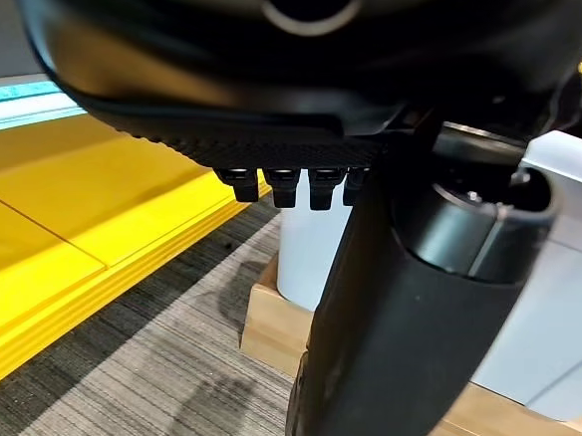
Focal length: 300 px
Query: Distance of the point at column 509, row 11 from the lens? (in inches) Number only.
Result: 1.6
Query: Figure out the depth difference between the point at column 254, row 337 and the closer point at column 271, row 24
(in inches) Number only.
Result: 19.1
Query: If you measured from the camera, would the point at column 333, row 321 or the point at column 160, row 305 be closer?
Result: point at column 333, row 321
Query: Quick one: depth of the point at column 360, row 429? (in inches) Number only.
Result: 3.1
